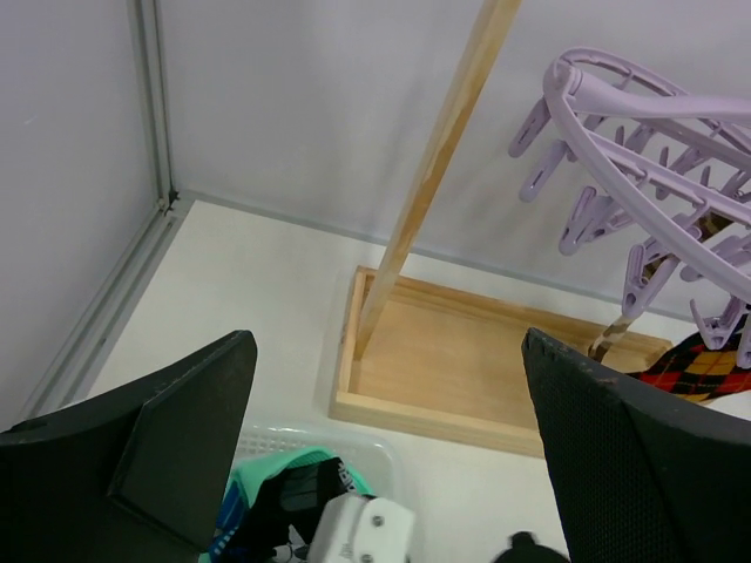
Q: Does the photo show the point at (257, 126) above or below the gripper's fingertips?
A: above
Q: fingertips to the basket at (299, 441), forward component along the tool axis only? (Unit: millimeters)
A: 98 mm
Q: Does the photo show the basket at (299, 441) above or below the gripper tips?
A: below
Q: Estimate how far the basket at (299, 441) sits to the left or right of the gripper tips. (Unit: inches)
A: left by 3 in
